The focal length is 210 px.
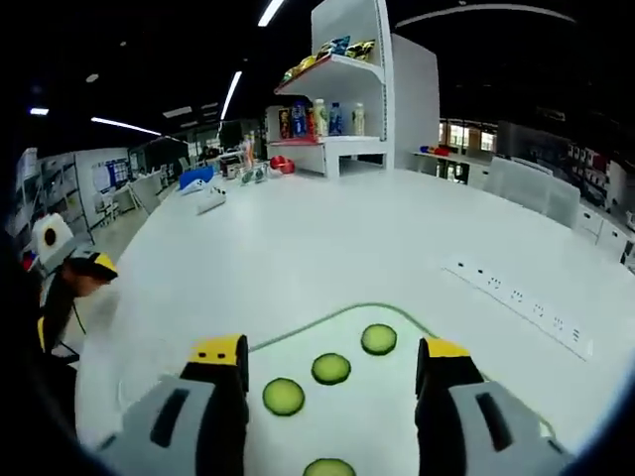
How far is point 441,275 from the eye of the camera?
0.252 meters

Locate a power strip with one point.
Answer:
(516,302)

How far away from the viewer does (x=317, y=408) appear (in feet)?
0.381

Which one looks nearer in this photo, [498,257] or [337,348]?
[337,348]

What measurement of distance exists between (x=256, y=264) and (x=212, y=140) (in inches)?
267.63

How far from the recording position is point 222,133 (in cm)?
504.5

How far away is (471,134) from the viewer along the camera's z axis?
3.948 meters

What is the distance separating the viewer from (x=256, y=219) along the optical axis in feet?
1.503

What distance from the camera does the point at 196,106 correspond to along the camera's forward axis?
424.2 cm

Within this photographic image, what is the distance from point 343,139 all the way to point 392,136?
30.4 cm

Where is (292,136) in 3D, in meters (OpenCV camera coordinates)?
(-0.217, -0.618, 1.133)

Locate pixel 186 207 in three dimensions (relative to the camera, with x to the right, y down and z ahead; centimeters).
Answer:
(-51.2, -11.4, 62.0)

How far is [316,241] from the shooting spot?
1.155 feet

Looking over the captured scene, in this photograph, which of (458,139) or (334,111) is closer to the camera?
(334,111)

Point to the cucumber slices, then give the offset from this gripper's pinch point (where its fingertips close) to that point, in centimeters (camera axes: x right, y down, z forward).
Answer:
[329,369], offset (-1.0, 4.9, 1.7)

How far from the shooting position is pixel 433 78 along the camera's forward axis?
227.7cm

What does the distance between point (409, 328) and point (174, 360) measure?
9.52 inches

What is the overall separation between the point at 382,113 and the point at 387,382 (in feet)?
3.411
